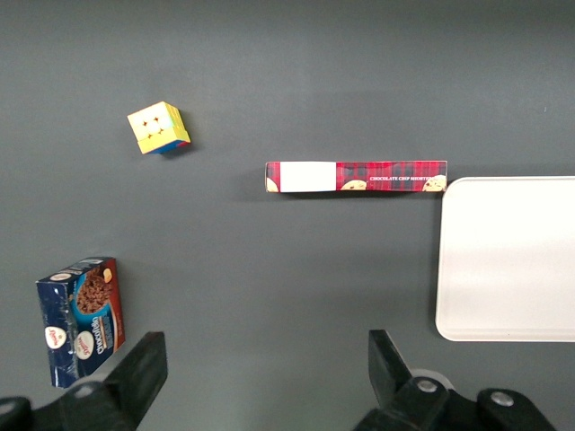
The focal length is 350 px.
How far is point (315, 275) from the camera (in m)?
0.560
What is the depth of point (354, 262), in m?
0.554
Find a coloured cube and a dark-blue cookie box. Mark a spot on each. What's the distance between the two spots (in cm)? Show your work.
Coloured cube: pixel (159, 128), depth ~ 47.9 cm
Dark-blue cookie box: pixel (79, 318), depth ~ 48.7 cm
Gap in the image plane ~ 28.8 cm
Depth gap = 48.7 - 47.9 = 0.8 cm
Straight-line distance = sqrt(gap in the image plane**2 + depth gap**2) = sqrt(28.8**2 + 0.8**2) = 28.8 cm
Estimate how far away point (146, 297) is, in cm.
57.9
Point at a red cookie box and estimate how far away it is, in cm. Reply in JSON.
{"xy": [357, 176], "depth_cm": 44.7}
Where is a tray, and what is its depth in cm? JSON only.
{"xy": [508, 260], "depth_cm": 54.0}
